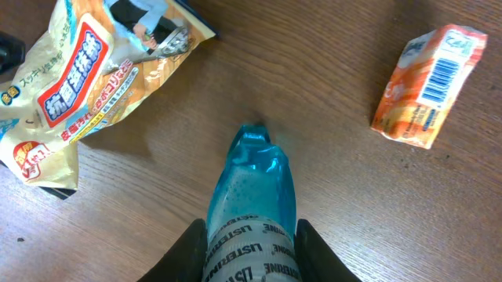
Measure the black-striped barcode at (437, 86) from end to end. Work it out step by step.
True span ≈ 2.6 cm
Opposite edges: (431, 101), (450, 60)
Span in the image = √((450 − 431)² + (101 − 60)²) = 45 px
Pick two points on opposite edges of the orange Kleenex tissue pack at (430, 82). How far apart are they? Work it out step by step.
True span ≈ 4.6 cm
Opposite edges: (398, 64), (455, 97)
Span in the image = √((455 − 398)² + (97 − 64)²) = 66 px
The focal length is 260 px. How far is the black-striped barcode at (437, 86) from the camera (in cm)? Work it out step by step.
Distance from the camera = focal length × true span / span in the image = 260 × 2.6 / 45 = 15.0 cm
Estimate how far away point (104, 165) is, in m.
0.26
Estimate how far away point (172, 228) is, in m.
0.26
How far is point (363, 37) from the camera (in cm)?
20.4
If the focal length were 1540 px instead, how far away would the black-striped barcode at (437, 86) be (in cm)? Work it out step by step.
Distance from the camera = focal length × true span / span in the image = 1540 × 2.6 / 45 = 89.0 cm
